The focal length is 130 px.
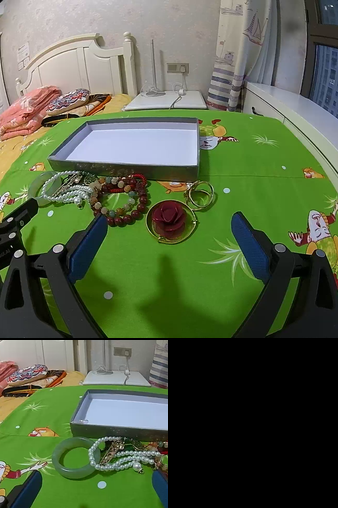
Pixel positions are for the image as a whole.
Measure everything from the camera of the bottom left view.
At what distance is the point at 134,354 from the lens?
113.8 cm

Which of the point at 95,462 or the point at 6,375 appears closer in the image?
the point at 95,462

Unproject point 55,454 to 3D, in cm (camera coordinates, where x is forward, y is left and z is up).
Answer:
(20.8, 4.6, -4.9)

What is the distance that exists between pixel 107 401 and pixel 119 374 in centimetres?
89.3

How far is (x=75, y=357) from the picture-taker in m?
1.235

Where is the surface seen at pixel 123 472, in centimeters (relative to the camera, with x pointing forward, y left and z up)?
(18.5, -6.0, -7.3)

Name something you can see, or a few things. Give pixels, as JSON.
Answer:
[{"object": "pearl necklace", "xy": [127, 459]}, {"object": "jade bangle", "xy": [76, 460]}]

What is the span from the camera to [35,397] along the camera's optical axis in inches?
17.63

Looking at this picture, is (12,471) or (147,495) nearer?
(147,495)

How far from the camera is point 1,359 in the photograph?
4.166 ft

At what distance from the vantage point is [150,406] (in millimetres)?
332

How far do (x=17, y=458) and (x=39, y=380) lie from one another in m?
0.903

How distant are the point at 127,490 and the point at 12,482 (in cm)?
18.4

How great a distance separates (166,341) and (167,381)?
13.39 inches

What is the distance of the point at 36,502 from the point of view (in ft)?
0.516

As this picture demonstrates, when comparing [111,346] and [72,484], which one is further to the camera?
[111,346]

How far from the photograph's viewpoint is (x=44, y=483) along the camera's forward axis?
0.183m

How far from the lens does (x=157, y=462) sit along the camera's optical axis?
0.557ft
